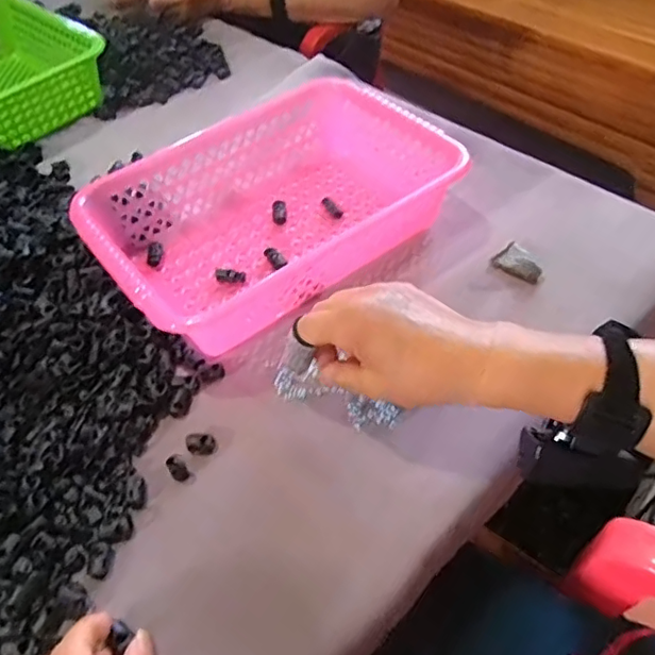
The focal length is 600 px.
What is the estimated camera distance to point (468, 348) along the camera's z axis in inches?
13.91

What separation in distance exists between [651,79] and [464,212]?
834mm

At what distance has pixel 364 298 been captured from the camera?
0.369 meters

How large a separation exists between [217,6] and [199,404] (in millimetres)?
720

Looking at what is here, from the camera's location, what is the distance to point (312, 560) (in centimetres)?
39.4

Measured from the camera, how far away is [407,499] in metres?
0.410

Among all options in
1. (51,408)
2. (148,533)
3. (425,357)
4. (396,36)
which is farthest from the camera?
(396,36)

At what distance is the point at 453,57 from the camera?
1525 millimetres

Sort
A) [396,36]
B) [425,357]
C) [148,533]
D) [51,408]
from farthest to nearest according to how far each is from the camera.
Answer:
[396,36] → [51,408] → [148,533] → [425,357]

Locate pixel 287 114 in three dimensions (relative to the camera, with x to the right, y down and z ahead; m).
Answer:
(-0.041, -0.220, 0.619)

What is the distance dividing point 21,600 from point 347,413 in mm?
239

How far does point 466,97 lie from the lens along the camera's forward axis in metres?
1.548

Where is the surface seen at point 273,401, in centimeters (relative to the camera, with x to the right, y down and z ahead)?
(-4.1, 5.7, 46.0)

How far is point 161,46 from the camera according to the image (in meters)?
0.811

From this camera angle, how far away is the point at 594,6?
53.38 inches

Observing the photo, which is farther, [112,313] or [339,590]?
[112,313]

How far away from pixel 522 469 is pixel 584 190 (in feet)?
1.110

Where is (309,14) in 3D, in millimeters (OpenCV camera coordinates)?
(-27, -484, 927)

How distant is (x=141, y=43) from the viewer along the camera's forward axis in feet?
2.685

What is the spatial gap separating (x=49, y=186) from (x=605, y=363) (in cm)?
57.5

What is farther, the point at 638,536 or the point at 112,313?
the point at 112,313

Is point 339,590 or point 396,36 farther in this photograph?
point 396,36

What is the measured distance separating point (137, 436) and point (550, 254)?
0.395m
